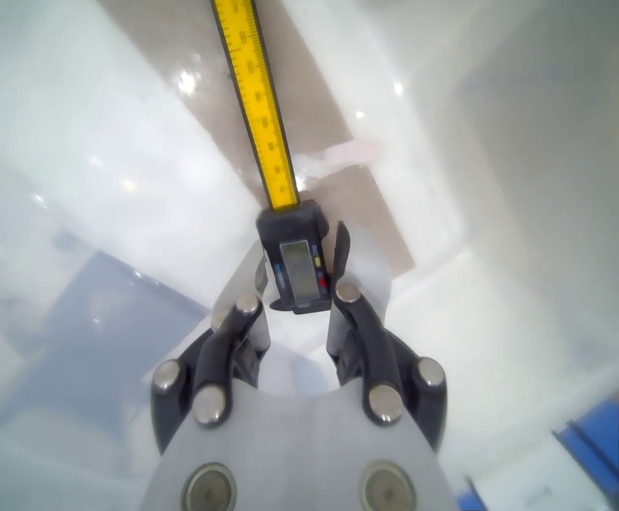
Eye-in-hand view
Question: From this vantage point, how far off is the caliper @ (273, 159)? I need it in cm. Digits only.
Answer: 10.6

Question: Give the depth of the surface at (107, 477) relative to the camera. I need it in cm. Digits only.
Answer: 26.6

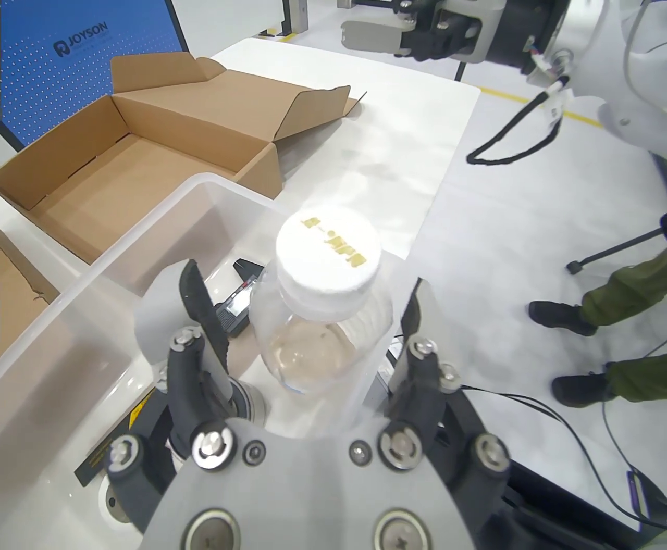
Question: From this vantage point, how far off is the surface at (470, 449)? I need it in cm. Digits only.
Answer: 6.7

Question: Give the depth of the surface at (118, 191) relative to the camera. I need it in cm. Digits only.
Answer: 34.5

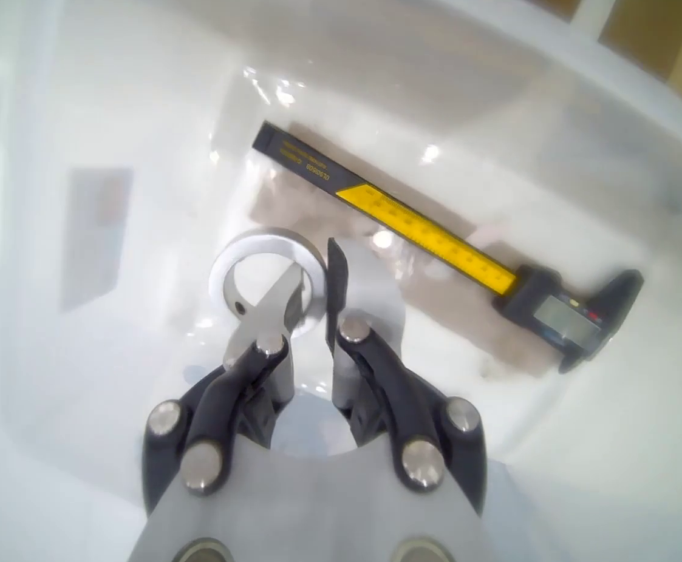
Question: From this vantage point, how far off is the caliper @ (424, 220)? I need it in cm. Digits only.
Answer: 15.8

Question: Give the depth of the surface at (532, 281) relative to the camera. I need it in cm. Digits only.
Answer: 16.1

